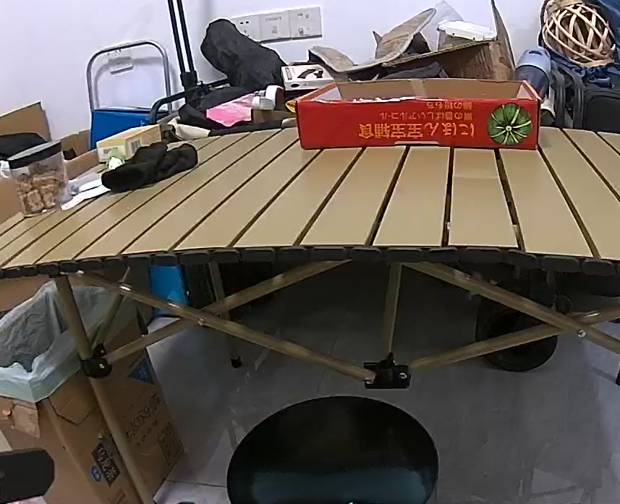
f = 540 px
Query: Please identify which of pixel column 289, row 372 and pixel column 314, row 286 is nearest the camera. Reply in plain English.
Result: Comparing pixel column 289, row 372 with pixel column 314, row 286, the nearer to the camera is pixel column 289, row 372.
Query: If I'm looking through this camera, how far away is pixel column 330, row 342? Reply in plain English.
Result: Pixel column 330, row 342 sits 121.5 cm from the camera.
Query: Give the depth of pixel column 383, row 129 relative to the camera. Reply in plain English.
Result: The depth of pixel column 383, row 129 is 72.7 cm.
